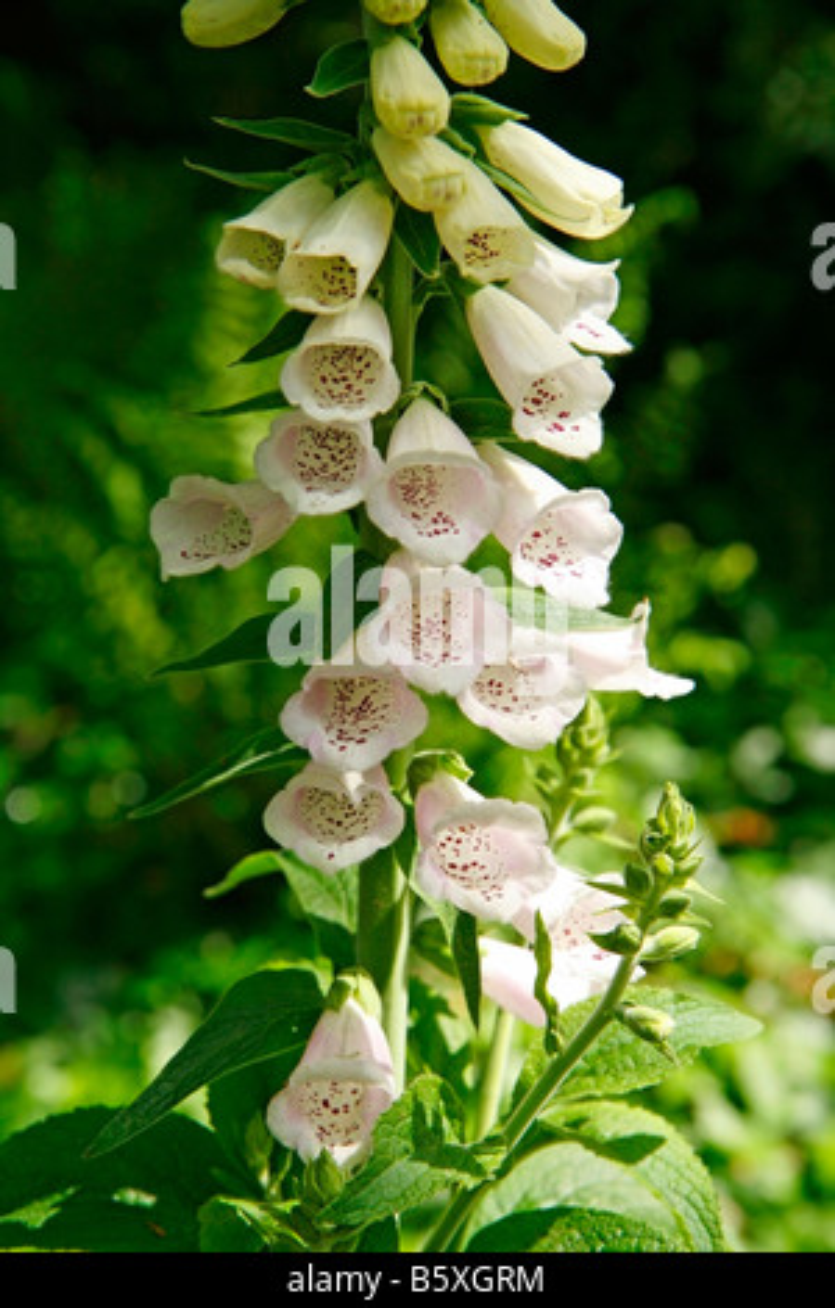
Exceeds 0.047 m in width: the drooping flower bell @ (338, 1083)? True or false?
False
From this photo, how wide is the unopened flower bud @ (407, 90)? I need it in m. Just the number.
0.017
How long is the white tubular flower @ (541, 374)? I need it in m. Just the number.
0.052
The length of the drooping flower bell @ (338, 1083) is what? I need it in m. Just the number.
0.050
